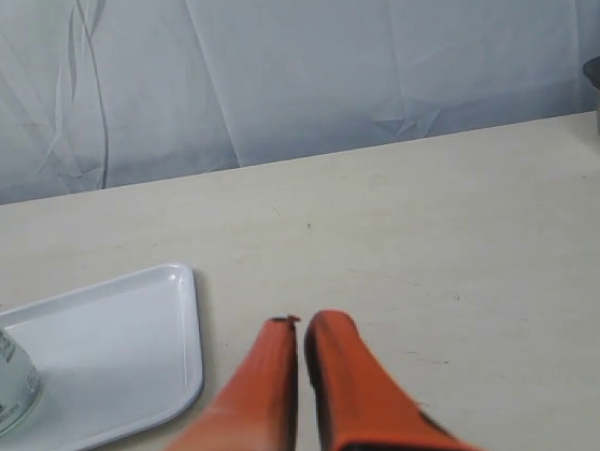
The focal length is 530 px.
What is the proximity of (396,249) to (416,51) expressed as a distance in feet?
1.001

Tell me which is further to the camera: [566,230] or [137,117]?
[137,117]

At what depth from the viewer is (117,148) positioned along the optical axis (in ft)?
2.475

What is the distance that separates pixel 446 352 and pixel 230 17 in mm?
480

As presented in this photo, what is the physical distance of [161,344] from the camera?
0.431 meters

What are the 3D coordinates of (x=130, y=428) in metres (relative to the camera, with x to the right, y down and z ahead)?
(-0.113, 0.136, 0.361)

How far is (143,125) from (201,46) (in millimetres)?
142

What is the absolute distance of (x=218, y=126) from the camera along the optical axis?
2.387 ft

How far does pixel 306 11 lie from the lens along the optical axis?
639mm

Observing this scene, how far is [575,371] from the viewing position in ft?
1.088

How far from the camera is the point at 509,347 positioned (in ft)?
1.173

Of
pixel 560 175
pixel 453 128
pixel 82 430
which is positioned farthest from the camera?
pixel 453 128

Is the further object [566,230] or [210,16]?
[210,16]

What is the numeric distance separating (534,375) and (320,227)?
25.0 cm

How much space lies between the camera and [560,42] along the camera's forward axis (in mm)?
641

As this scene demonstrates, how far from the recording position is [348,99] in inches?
27.42

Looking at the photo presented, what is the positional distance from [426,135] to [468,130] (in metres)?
0.054

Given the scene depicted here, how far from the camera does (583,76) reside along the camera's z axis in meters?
0.657

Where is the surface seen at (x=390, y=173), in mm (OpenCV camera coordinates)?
(103, -59, 600)

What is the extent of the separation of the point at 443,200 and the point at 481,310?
0.163 meters

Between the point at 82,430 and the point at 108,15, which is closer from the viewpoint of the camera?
the point at 82,430

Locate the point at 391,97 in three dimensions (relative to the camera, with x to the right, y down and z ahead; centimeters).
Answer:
(12.1, -16.8, 69.1)

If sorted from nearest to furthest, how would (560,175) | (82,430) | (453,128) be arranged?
(82,430), (560,175), (453,128)
